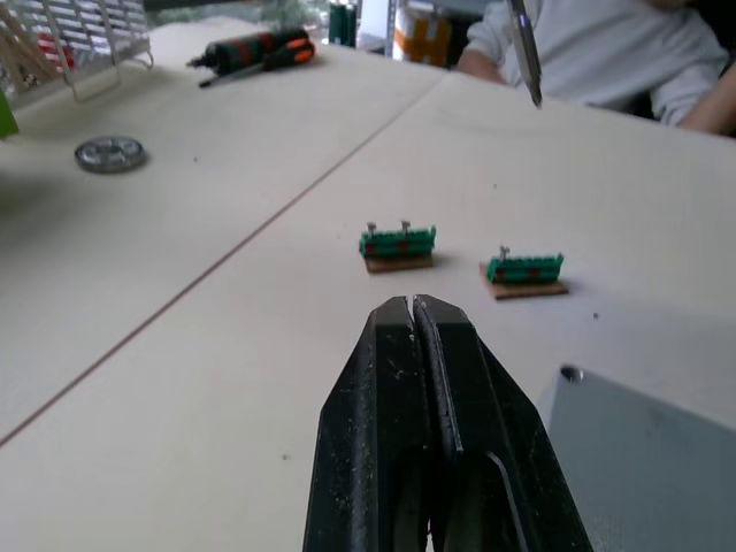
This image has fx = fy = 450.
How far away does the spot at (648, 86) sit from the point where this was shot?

Approximately 78.2 centimeters.

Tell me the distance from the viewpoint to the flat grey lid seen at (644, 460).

Looks like 13.8 centimeters.

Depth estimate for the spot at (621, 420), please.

About 14.8 centimeters from the camera.

